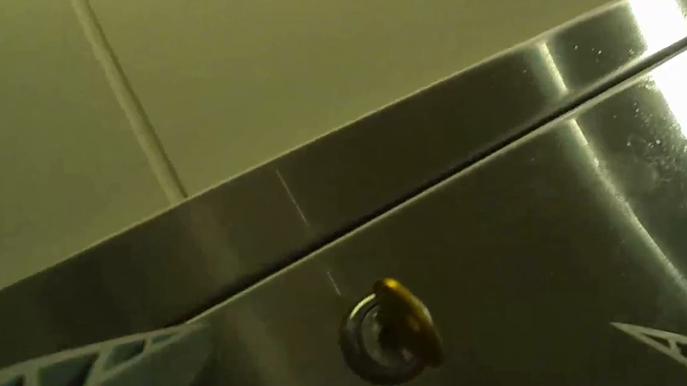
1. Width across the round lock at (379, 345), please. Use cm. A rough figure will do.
around 2 cm
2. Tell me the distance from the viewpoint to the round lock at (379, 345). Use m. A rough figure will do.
around 0.14 m
